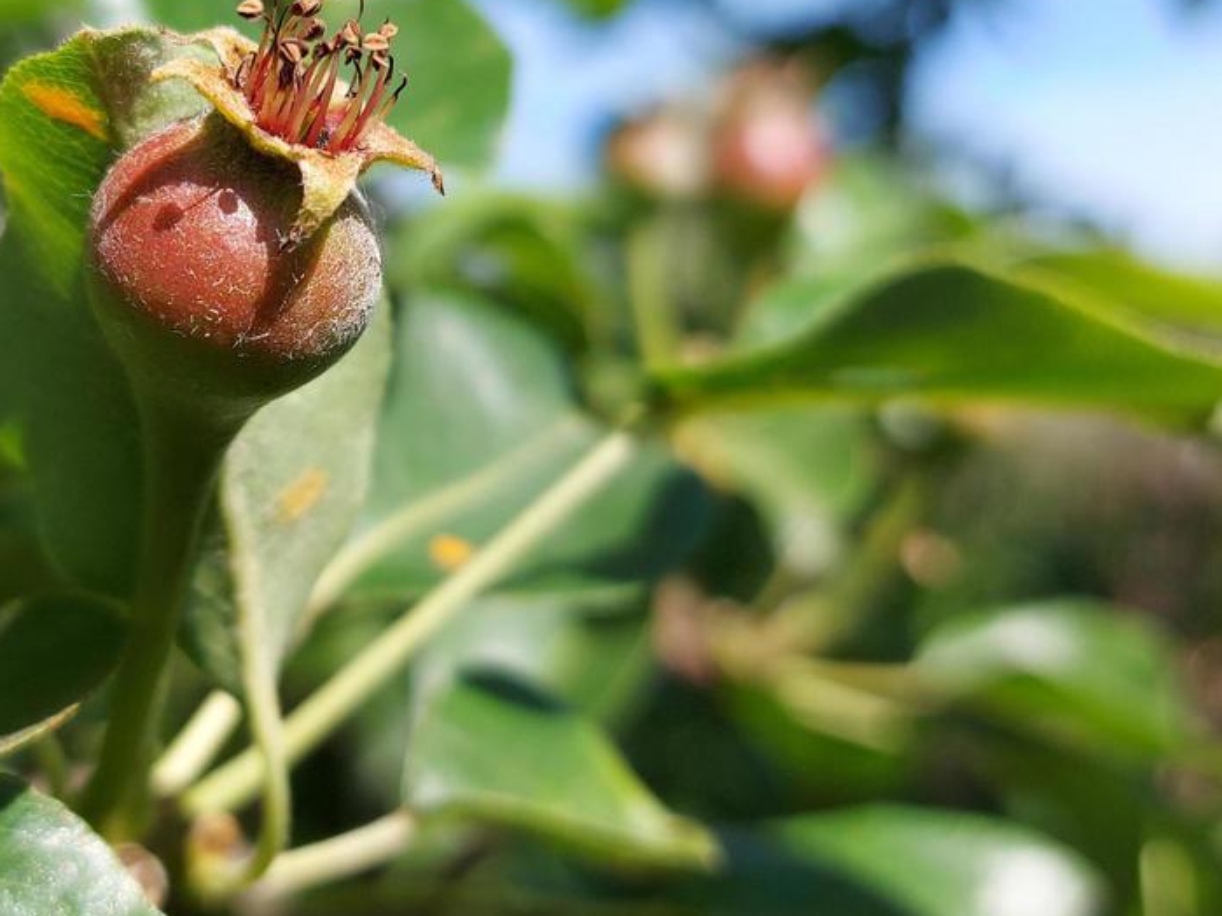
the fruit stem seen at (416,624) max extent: 4.6cm.
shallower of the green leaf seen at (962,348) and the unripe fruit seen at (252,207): The unripe fruit.
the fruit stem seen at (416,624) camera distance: 20.2cm.
